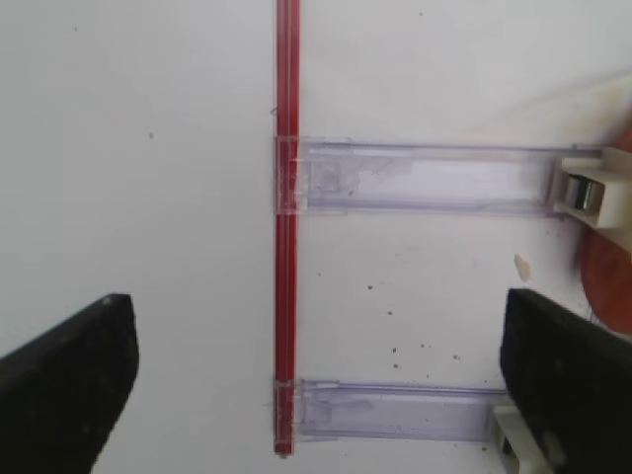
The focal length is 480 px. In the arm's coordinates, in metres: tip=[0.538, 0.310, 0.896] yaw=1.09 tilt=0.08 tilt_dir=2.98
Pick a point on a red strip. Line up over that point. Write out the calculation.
Red strip: pixel (287, 227)
Where the gripper would land: (322, 195)
Offset right in the picture ≈ -0.018 m
Offset up in the picture ≈ -0.017 m
Picture right, in the arm's axes = (cos(yaw), sin(yaw)) = (cos(1.09), sin(1.09)) = (0.462, 0.887)
Picture up, in the arm's axes = (-sin(yaw), cos(yaw)) = (-0.887, 0.462)
Move = offset right · picture right + offset up · picture up = -0.018 · (0.462, 0.887) + (-0.017) · (-0.887, 0.462) = (0.007, -0.024) m
New position = tip + move = (0.538, 0.310) + (0.007, -0.024) = (0.545, 0.286) m
Length of the move = √(0.007² + (-0.024)²) = 0.025 m
Lined up before moving (within 0.02 m)? 0.025 ≥ 0.02, so no
